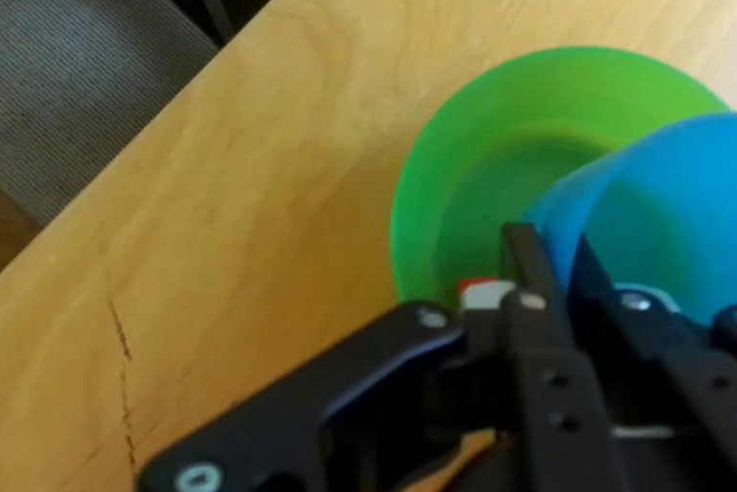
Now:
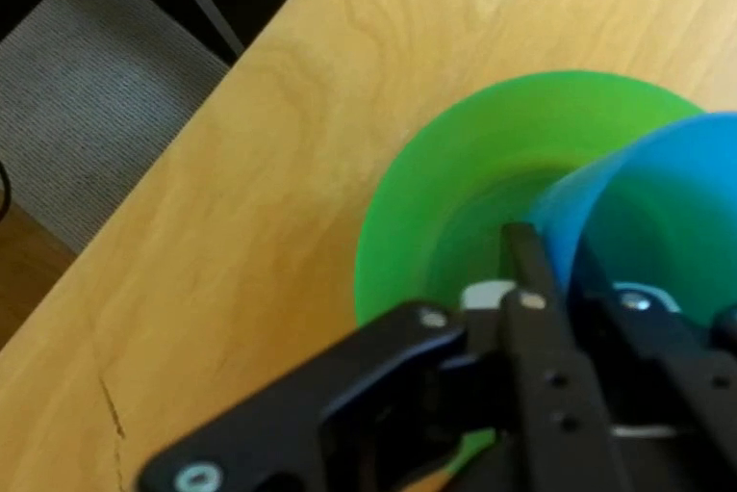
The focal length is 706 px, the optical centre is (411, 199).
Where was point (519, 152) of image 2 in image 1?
[534, 120]
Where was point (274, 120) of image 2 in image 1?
[299, 67]
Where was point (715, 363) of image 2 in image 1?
on the gripper
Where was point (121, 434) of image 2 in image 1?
[128, 356]
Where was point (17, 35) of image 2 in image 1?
out of view
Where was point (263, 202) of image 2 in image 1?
[283, 145]
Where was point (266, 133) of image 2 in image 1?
[290, 78]
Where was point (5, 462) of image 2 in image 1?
[6, 377]
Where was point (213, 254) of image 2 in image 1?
[230, 190]
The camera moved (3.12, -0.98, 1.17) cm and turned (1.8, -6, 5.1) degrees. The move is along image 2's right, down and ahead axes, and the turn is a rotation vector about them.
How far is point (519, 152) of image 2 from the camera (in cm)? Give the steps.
Same point in image 1: (534, 120)
Lens distortion: small
Corrected for the turn = (534, 120) rotated by (-1.8, 6, -5.1) degrees = (604, 127)
Parallax in x = 604 - 519 = 85 px
Pixels from centre = 604 - 411 = 193 px
Depth = (focal length * move right - pixels from centre * move ahead) / parallax = (706 * 3.12 - 193 * 1.17) / 85 = (2202.72 - 225.81) / 85 = 1976.91 / 85 = 23.3 cm
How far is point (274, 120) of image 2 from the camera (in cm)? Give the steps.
Same point in image 1: (299, 67)
Lens distortion: small
Corrected for the turn = (299, 67) rotated by (-1.8, 6, -5.1) degrees = (364, 98)
Parallax in x = 364 - 274 = 90 px
Pixels from centre = 364 - 411 = -47 px
Depth = (focal length * move right - pixels from centre * move ahead) / parallax = (706 * 3.12 - (-47) * 1.17) / 90 = (2202.72 - (-54.99)) / 90 = 2257.71 / 90 = 25.1 cm
